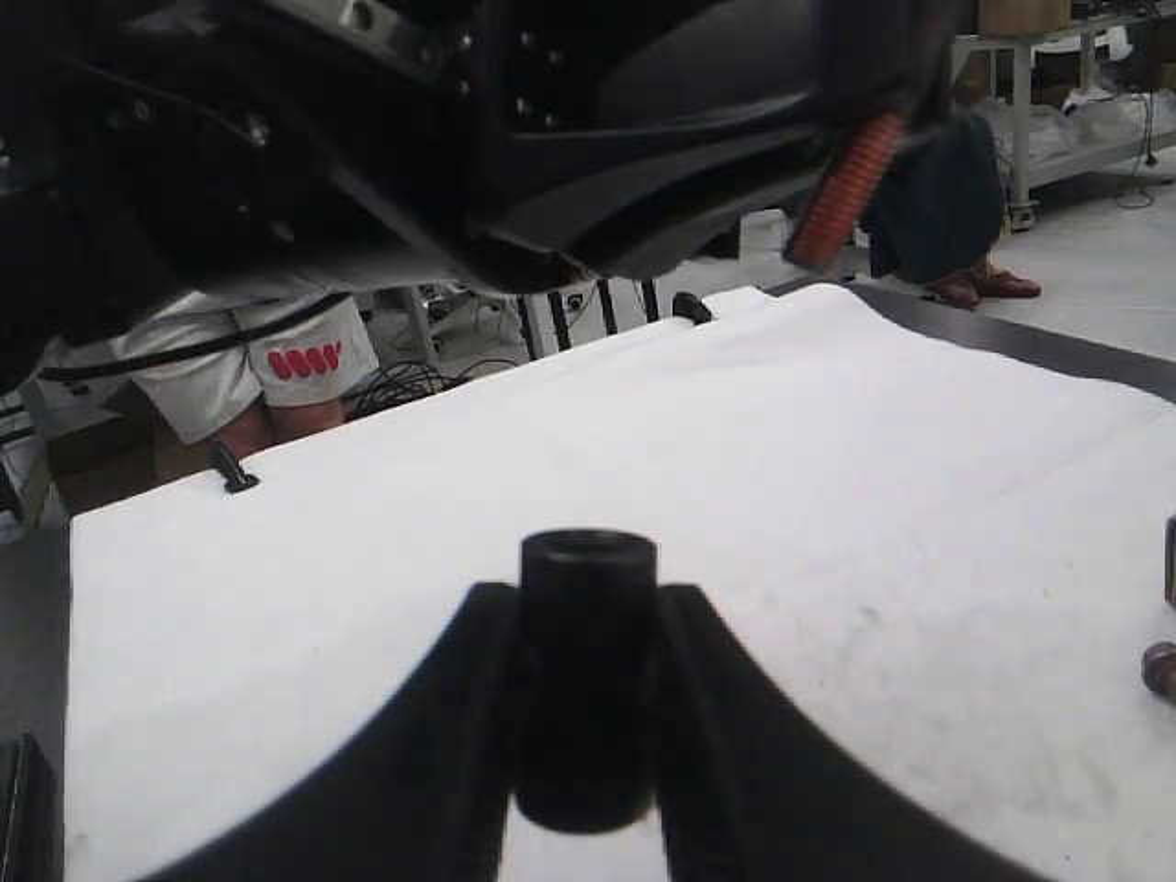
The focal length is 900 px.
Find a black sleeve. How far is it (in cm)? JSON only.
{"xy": [588, 691], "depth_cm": 10.5}
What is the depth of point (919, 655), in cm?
37.7
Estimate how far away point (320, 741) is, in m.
0.39
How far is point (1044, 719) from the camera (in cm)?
33.6
